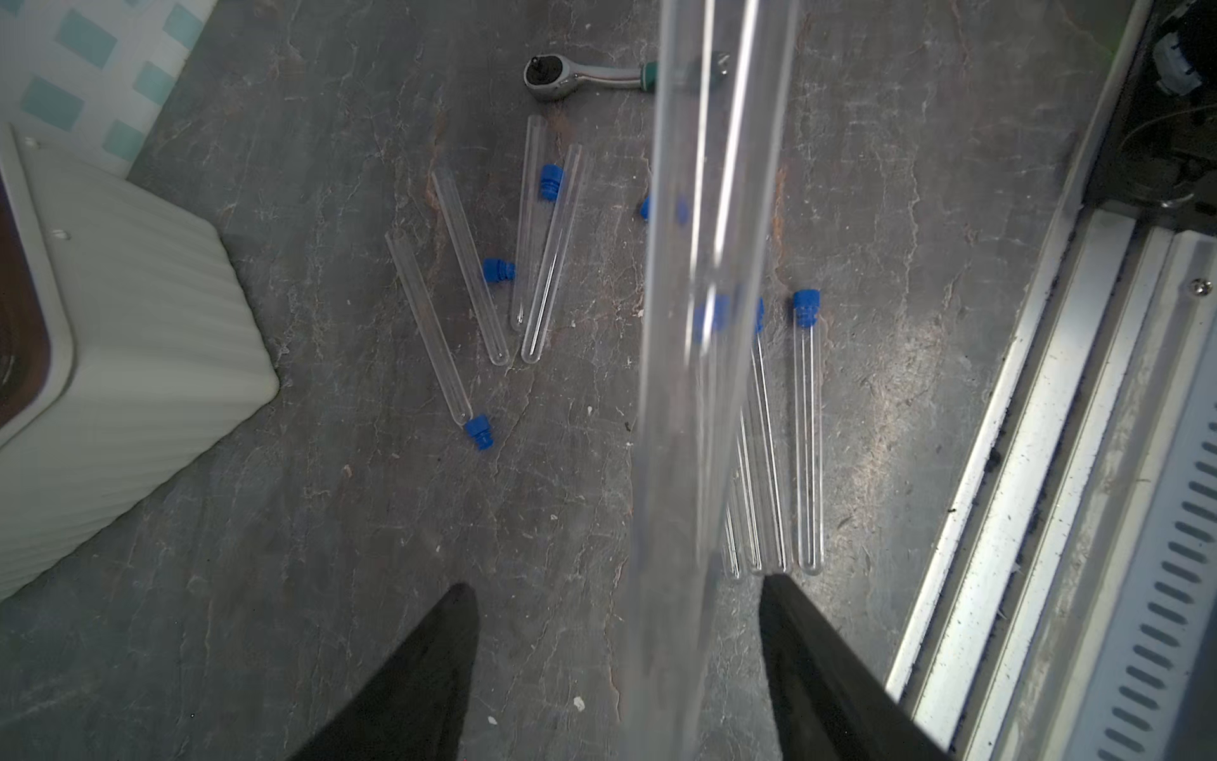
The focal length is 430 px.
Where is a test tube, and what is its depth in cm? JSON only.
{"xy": [445, 186], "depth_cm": 33.1}
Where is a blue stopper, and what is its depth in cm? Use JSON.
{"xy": [479, 426], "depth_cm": 29.1}
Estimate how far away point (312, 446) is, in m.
0.321
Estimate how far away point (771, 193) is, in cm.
28.8
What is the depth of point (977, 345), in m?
0.256
